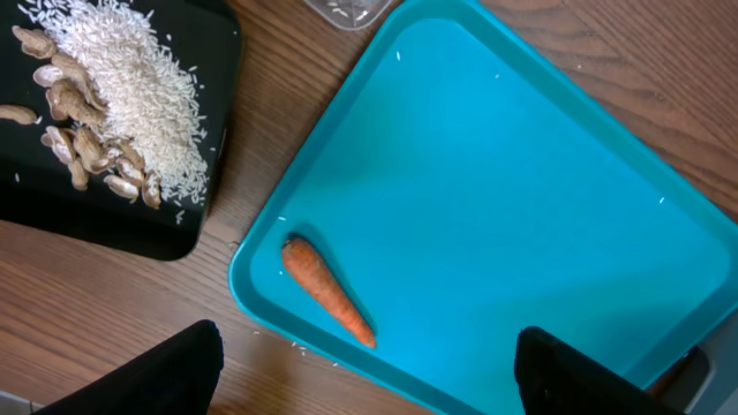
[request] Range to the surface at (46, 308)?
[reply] 0.326 metres
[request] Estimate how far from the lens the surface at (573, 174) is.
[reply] 0.310 metres
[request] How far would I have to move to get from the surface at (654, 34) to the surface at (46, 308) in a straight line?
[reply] 0.546 metres
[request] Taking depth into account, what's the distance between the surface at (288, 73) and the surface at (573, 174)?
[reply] 0.242 metres
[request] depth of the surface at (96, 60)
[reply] 0.252 metres
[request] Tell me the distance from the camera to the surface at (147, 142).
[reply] 0.274 metres
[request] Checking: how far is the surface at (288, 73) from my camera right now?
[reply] 0.273 metres
